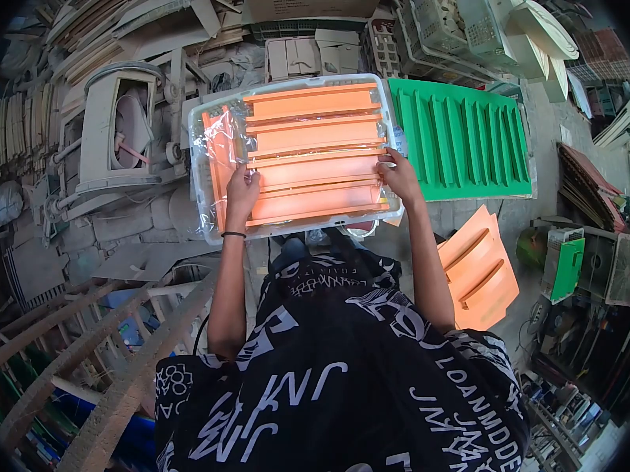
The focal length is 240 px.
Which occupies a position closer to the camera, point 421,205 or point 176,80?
point 421,205

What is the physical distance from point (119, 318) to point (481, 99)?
4.927 ft

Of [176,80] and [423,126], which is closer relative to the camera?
[423,126]

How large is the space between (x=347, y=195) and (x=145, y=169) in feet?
1.953

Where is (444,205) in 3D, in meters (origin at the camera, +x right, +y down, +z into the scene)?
(0.774, -0.188, 1.299)

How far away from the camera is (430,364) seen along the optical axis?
0.203 meters

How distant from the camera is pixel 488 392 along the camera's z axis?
6.22 inches

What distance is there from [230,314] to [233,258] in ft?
0.308

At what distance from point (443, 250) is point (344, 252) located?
0.595 m

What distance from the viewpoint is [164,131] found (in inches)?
44.98

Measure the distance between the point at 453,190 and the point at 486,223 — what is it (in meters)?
0.324

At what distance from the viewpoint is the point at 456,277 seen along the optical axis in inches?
33.78

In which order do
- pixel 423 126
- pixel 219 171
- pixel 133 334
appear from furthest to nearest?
pixel 133 334 → pixel 423 126 → pixel 219 171

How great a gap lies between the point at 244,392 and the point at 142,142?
738 millimetres

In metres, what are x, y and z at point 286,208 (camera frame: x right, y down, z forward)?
(-0.061, -0.059, 0.522)

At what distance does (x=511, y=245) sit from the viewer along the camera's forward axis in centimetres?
138.3

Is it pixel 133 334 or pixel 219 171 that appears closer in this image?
pixel 219 171

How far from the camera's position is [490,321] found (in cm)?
96.8

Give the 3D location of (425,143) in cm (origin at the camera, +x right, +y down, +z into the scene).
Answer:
(32.9, -27.6, 63.1)

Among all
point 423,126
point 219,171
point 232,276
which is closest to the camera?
point 232,276

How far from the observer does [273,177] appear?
0.515m

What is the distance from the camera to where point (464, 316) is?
3.053 ft

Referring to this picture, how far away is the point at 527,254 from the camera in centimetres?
120.2
